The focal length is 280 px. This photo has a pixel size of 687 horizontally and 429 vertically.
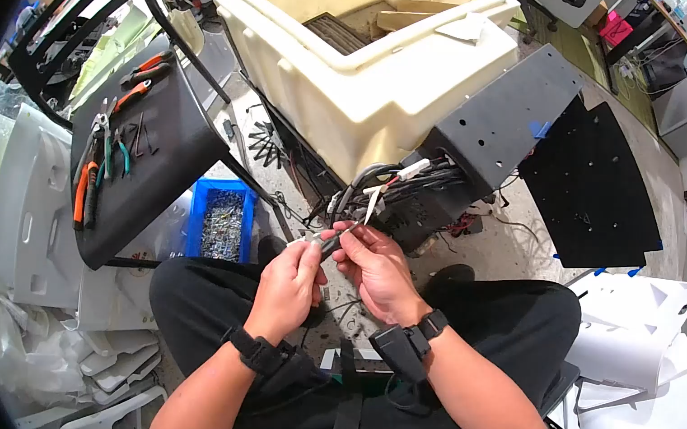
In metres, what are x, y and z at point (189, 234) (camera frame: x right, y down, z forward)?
(-0.467, 0.057, 0.749)

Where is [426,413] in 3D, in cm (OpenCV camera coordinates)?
(9.9, 26.5, 28.9)

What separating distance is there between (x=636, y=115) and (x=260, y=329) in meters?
2.287

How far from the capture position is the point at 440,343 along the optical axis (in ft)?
0.873

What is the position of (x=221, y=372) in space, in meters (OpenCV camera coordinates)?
(-0.128, 0.154, 0.227)

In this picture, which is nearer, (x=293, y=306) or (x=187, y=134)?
(x=293, y=306)

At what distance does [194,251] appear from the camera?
769mm

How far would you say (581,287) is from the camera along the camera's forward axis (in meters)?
0.686

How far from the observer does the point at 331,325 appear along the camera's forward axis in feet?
2.490

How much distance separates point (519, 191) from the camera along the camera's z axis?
82.8 centimetres

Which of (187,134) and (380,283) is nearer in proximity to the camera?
(380,283)

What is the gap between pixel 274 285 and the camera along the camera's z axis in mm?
273

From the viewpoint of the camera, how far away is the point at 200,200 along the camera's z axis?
788 millimetres

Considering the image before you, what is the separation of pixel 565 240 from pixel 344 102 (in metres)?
0.543

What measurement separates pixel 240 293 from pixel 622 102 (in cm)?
210.0

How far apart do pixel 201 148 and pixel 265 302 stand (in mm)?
287

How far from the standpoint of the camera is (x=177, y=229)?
0.728 meters

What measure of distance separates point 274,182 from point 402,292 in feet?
2.162

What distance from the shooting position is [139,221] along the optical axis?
0.403 metres

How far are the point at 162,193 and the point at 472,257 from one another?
2.717ft
